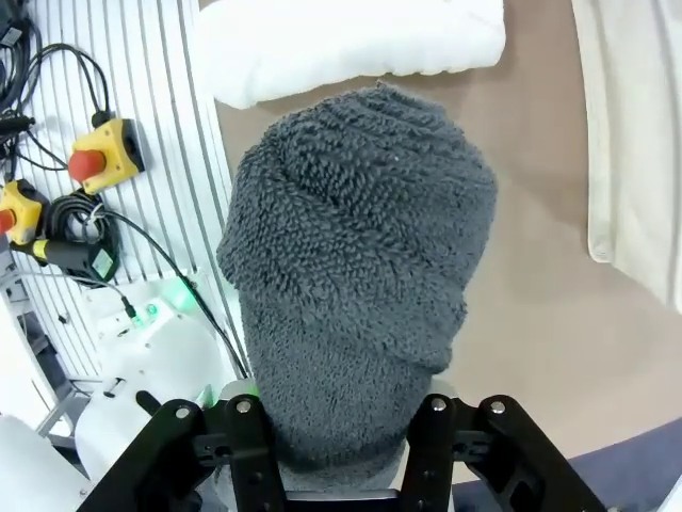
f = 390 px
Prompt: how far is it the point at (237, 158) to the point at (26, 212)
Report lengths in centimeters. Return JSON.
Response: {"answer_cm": 41.7}

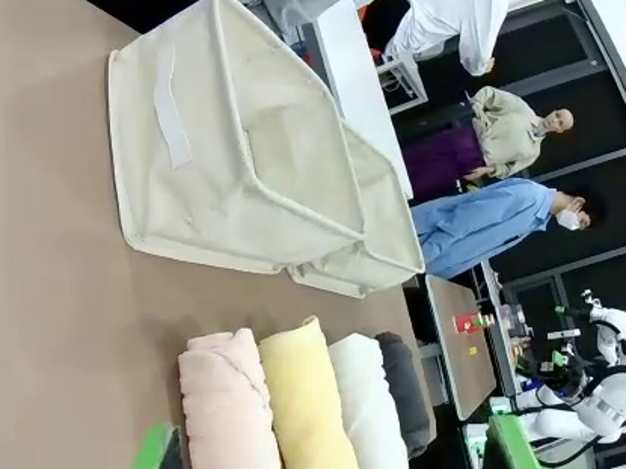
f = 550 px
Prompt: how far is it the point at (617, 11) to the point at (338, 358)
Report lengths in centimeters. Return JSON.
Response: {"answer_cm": 510.7}

